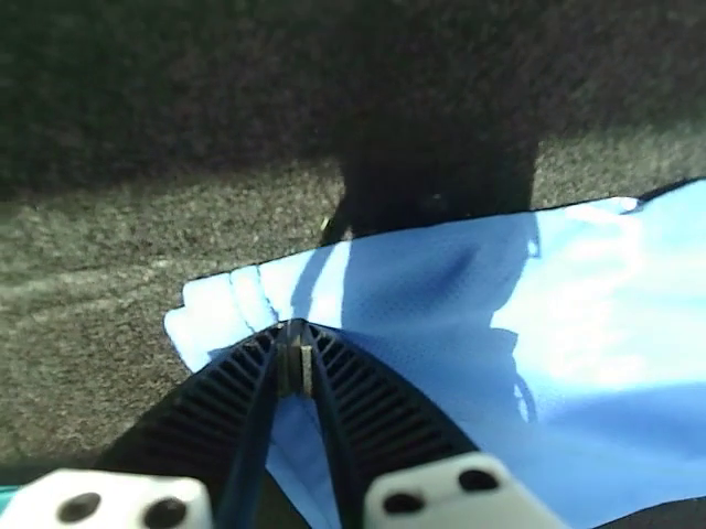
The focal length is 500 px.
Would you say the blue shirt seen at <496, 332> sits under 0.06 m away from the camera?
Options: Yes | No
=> No
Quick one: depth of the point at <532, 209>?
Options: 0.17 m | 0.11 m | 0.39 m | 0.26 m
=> 0.11 m
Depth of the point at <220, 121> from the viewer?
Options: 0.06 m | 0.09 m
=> 0.09 m
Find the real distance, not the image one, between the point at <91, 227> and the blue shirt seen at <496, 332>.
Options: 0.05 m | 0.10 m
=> 0.10 m
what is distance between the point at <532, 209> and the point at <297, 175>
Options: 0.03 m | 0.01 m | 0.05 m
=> 0.05 m
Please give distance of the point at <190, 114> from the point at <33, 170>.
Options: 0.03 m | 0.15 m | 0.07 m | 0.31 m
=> 0.03 m
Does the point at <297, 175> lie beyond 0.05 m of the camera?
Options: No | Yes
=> Yes
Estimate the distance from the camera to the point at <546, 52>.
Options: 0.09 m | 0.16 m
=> 0.09 m
